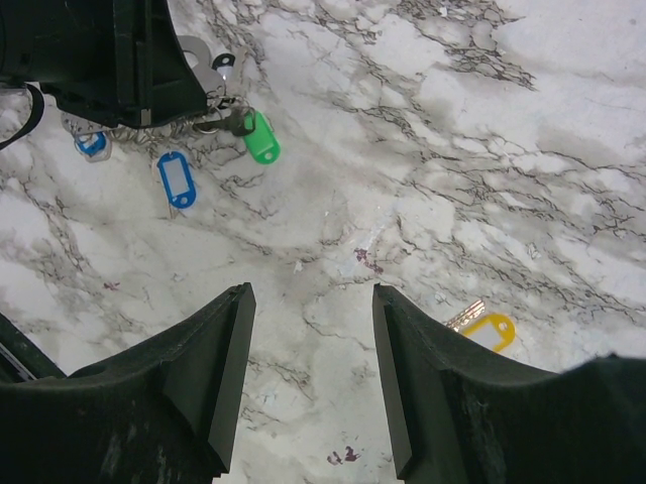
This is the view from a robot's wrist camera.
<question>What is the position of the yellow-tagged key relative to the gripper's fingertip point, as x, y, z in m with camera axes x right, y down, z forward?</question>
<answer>(0.115, 0.038, 0.109)</answer>
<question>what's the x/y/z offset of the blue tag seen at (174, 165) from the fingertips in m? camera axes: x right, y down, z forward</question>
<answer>(-0.116, -0.083, 0.166)</answer>
